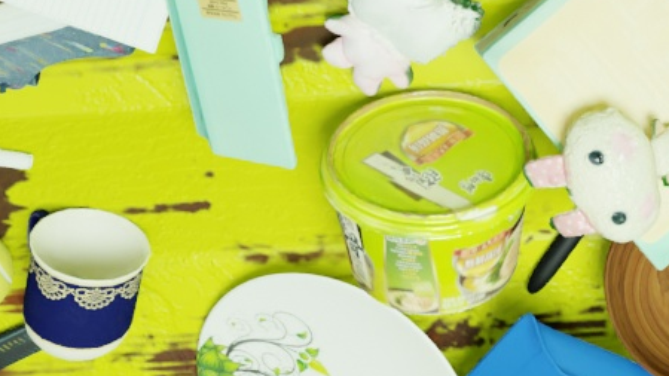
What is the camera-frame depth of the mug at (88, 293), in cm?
101.3
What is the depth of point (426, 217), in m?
0.871
